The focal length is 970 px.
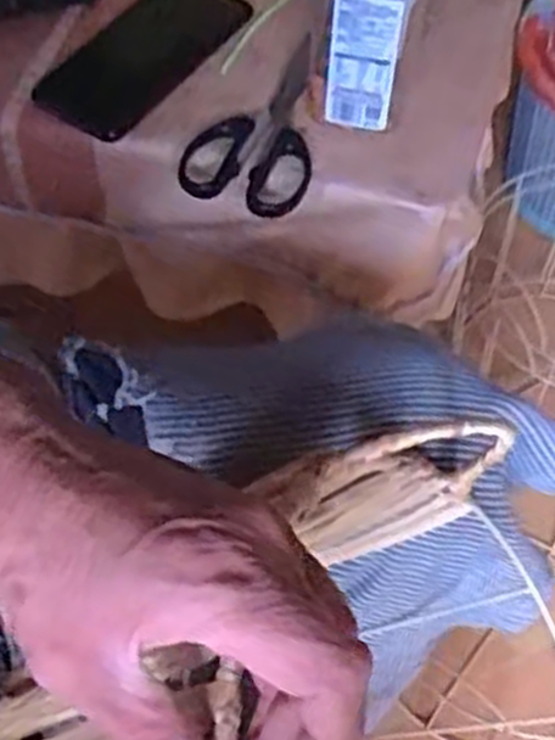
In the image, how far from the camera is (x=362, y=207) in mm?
622

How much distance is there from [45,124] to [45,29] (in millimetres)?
85

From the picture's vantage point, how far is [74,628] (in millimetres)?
269

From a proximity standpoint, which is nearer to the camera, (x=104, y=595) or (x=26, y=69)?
(x=104, y=595)

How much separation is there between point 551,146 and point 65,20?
1.746 ft

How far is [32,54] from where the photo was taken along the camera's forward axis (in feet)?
2.203

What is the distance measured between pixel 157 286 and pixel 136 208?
8.7 centimetres

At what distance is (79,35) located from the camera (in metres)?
0.693

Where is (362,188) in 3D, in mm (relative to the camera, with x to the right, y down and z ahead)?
(52, -114, 617)

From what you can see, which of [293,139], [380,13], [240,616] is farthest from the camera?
[293,139]

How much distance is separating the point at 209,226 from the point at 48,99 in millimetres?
138

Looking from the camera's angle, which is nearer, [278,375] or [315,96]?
[278,375]

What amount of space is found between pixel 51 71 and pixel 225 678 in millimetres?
498

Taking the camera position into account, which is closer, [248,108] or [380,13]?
[380,13]

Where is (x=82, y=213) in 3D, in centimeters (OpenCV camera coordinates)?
(-14.2, -11.3, 69.9)

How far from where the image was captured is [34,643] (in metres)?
0.277

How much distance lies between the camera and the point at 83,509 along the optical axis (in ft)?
0.902

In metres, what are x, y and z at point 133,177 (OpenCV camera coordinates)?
(-0.097, -0.129, 0.651)

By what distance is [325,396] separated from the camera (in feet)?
1.603

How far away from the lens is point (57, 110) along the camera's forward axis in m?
0.646

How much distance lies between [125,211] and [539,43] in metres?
0.570

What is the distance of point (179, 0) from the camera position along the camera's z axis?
0.717 m

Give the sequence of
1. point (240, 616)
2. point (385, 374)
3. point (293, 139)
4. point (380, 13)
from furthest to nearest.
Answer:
1. point (293, 139)
2. point (380, 13)
3. point (385, 374)
4. point (240, 616)
